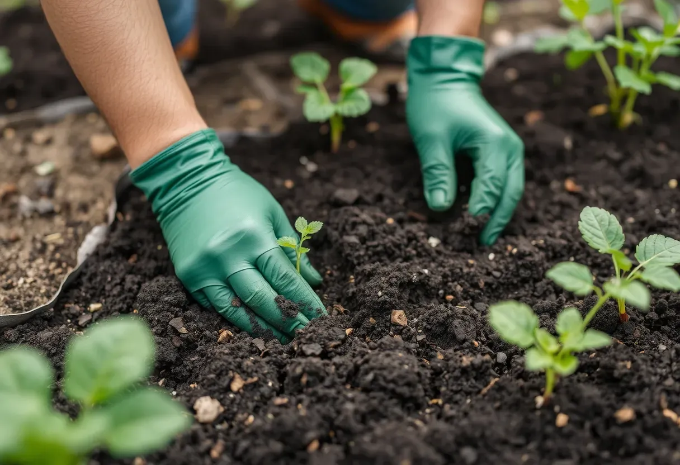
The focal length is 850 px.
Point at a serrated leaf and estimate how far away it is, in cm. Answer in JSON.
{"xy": [108, 360], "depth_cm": 54.6}
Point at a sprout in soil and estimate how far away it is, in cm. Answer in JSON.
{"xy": [543, 341], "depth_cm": 60.6}
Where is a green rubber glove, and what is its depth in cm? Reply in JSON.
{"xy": [228, 237], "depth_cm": 72.4}
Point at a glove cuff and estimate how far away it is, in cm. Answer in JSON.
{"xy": [182, 170], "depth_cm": 76.8}
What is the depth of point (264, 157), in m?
0.896
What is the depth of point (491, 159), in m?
0.812
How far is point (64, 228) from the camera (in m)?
0.848
